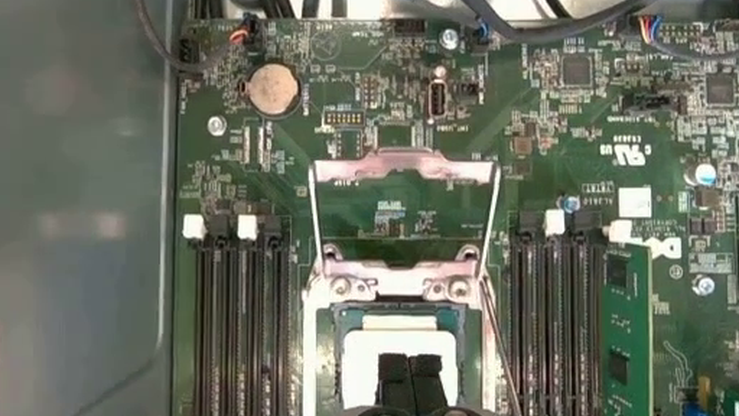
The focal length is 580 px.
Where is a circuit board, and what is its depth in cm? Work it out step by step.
Position in the image: (618, 142)
Endpoints: (181, 236), (738, 247)
Size in the image = sqrt((738 - 181)^2 + (247 - 236)^2) = 557 px
True size: about 21.8 cm
Distance = focal length * true size / size in the image = 580 * 21.8 / 557 = 22.7 cm
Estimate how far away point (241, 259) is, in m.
0.225
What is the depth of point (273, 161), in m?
0.232
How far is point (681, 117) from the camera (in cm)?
23.0
